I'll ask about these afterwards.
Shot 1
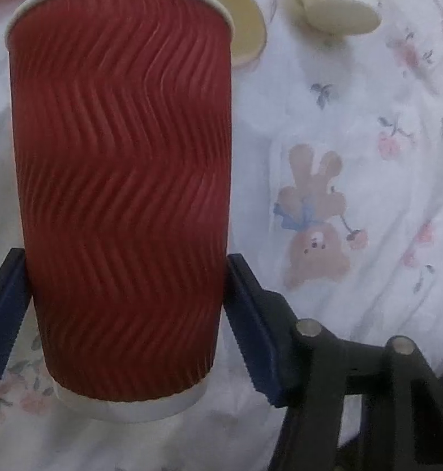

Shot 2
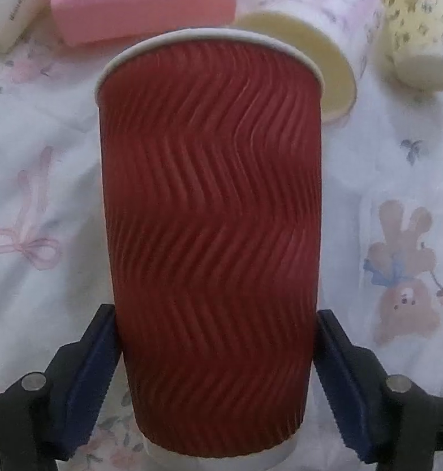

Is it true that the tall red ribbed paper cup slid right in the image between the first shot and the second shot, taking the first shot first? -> yes
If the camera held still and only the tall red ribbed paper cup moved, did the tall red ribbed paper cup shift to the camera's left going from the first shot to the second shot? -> no
